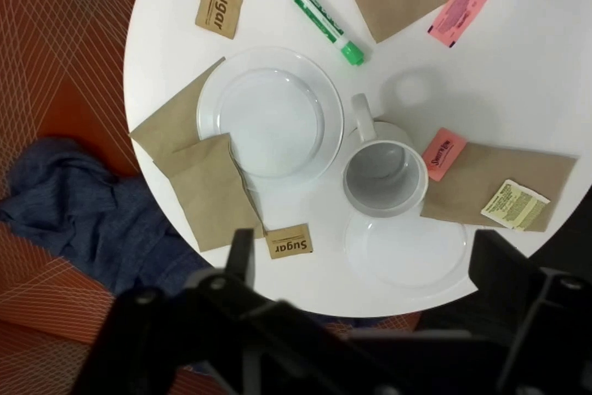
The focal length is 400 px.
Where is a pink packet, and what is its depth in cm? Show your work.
Location: (447, 146)
Endpoints: (429, 145), (453, 162)
Size in the image = sqrt((453 - 429)^2 + (162 - 145)^2) = 29 px
Actual size ≈ 3.8 cm
Distance = focal length * actual size / size in the image = 400 * 3.8 / 29 = 52.4 cm
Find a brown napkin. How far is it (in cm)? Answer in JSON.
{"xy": [486, 165], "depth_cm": 50.3}
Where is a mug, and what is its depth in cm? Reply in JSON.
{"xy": [386, 174], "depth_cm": 50.7}
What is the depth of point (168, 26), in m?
0.474
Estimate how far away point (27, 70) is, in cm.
78.7
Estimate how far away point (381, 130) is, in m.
0.451
